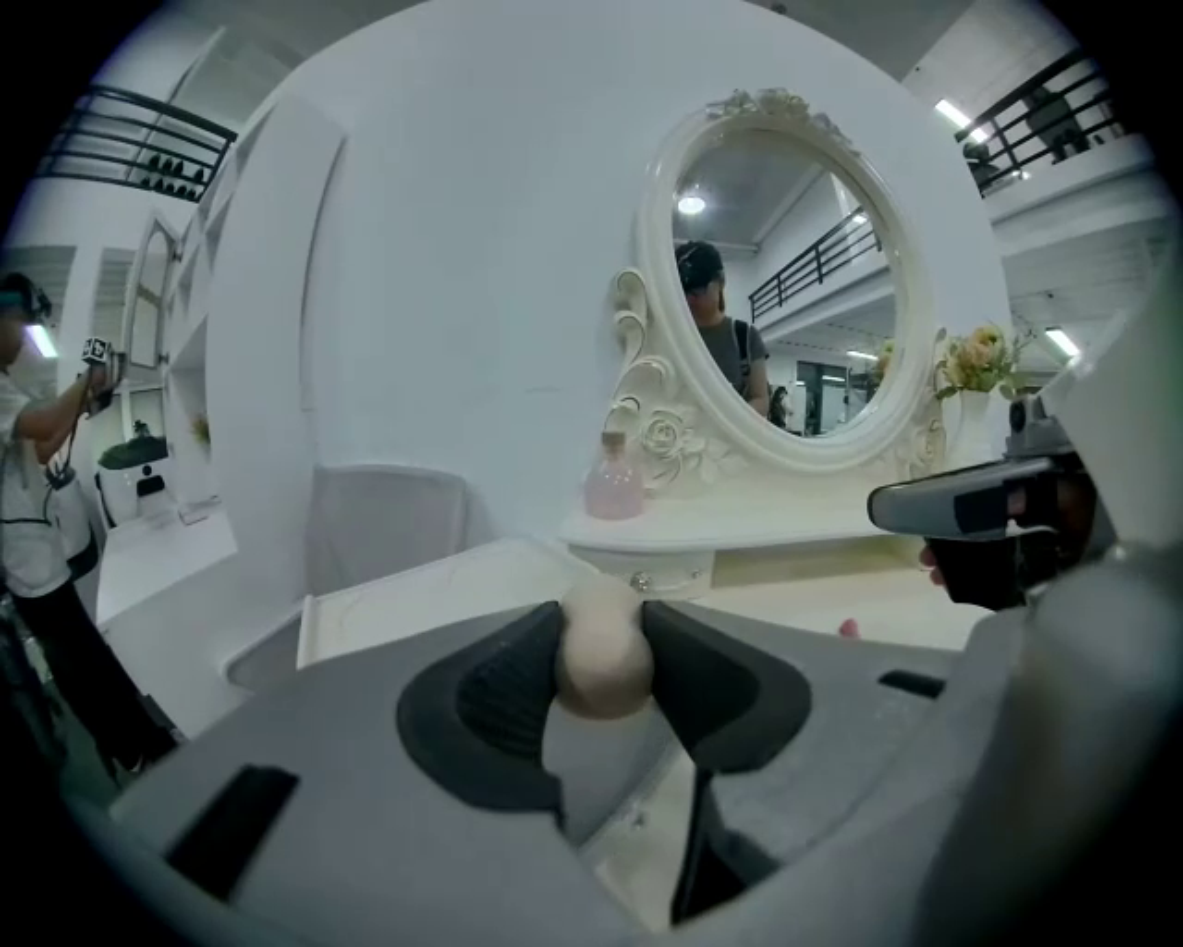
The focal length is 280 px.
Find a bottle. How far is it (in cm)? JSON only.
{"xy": [614, 489], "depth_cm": 33.7}
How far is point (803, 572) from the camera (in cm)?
33.8
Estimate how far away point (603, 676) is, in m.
0.085
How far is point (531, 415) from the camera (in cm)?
43.6
